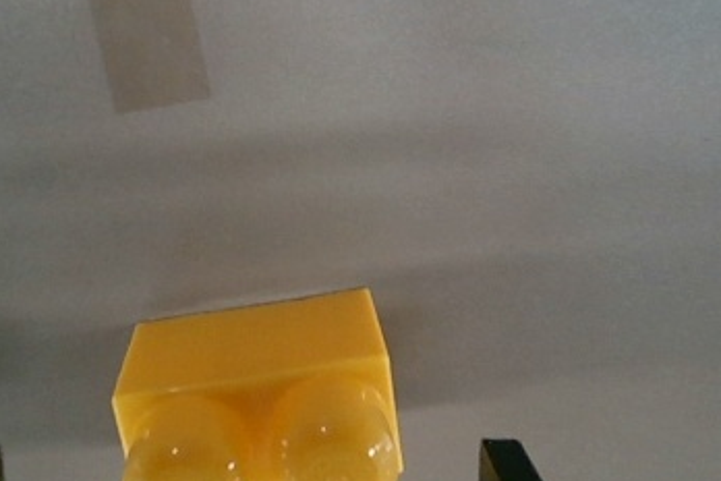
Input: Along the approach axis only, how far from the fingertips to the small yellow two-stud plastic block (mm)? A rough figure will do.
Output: 20 mm
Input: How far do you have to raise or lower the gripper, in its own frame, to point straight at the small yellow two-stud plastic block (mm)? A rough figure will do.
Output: 4 mm up
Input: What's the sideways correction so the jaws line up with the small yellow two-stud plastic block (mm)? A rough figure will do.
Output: 3 mm right
